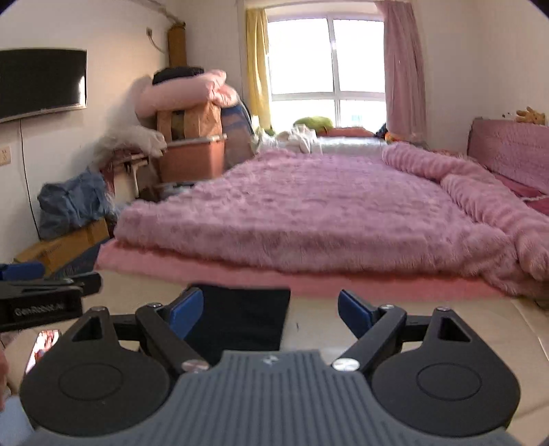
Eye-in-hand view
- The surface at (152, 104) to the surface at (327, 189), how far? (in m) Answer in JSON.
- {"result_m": 1.63}
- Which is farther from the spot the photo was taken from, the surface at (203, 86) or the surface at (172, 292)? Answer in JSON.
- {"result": "surface at (203, 86)"}
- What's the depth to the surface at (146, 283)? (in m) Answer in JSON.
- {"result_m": 0.63}
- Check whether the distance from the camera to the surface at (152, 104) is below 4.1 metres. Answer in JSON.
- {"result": true}
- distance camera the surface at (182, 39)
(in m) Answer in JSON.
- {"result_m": 2.03}
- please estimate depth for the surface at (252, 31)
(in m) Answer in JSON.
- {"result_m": 1.96}
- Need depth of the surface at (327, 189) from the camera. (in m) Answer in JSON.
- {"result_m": 1.12}
